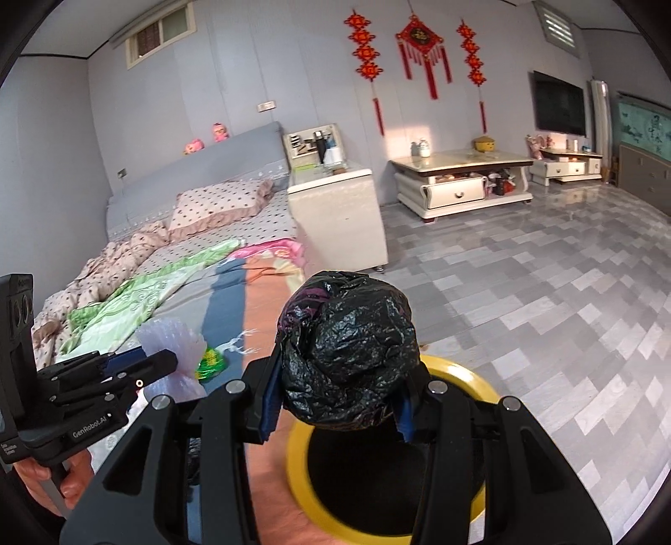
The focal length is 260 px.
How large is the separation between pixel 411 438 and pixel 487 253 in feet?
5.514

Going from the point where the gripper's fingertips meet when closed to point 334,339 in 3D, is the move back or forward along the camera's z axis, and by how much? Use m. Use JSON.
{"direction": "back", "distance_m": 0.041}

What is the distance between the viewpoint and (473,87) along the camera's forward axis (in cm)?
194.3

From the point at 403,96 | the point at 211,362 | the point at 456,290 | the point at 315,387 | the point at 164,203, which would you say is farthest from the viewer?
the point at 403,96

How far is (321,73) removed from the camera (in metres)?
1.810

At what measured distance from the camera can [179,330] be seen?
6.79 inches

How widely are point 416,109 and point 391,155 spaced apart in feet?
1.846

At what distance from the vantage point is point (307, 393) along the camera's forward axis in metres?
0.085

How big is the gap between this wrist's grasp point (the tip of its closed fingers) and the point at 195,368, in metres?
0.136

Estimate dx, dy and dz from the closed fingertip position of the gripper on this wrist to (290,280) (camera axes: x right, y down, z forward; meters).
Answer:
(-0.122, -0.015, 0.539)

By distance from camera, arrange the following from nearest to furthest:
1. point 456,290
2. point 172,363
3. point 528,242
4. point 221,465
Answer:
point 221,465
point 172,363
point 456,290
point 528,242

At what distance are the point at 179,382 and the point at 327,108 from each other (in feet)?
7.910

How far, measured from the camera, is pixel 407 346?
8.7 centimetres

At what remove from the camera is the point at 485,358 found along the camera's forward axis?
33.67 inches

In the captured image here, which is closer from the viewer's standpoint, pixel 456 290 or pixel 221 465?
pixel 221 465

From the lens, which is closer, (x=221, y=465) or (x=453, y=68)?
(x=221, y=465)

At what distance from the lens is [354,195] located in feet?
4.235

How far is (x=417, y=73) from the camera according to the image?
6.128ft

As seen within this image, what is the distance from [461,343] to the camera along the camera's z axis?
953mm

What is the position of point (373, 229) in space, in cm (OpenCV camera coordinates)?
(19.7, -23.5, 138.5)

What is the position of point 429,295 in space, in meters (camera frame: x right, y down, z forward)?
(0.472, 0.120, 1.257)

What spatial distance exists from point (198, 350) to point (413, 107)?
265.1 cm

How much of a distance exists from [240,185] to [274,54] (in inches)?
52.85

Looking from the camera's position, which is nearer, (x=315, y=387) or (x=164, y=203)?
(x=315, y=387)

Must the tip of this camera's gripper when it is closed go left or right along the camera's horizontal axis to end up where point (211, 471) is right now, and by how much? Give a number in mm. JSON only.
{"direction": "left", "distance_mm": 31}

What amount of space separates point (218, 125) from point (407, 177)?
178.5 cm

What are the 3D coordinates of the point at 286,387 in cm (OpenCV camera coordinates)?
(-1.9, 4.3, 8.7)
